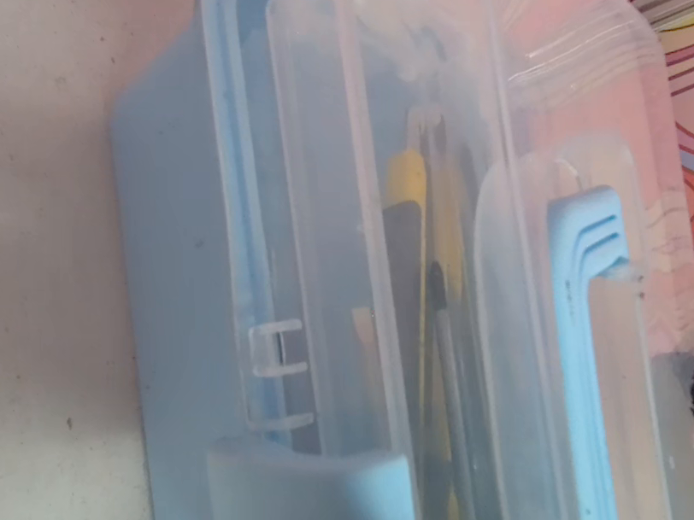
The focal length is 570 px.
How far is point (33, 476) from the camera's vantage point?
0.498 feet

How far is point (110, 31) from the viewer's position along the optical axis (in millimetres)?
190

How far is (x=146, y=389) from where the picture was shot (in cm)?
17.4

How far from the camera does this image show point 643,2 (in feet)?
2.351

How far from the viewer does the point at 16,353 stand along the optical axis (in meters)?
0.154

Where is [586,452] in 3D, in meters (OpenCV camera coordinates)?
(0.046, 0.034, 0.107)

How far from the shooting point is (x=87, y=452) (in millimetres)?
163

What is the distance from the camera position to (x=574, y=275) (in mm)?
114

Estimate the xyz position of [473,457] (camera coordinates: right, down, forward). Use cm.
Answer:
(2.3, 3.4, 10.3)

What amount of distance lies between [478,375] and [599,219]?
4.8cm

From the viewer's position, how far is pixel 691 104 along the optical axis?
2.278ft

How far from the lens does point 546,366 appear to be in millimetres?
99

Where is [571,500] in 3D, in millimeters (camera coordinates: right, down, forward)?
(39, 40, 98)
